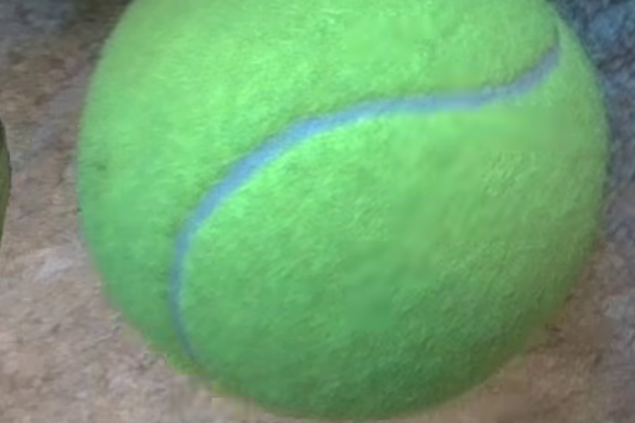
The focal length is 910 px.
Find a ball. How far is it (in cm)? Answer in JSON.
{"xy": [341, 158], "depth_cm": 9.1}
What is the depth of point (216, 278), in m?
0.10
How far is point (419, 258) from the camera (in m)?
0.10
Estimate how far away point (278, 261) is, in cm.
9.7
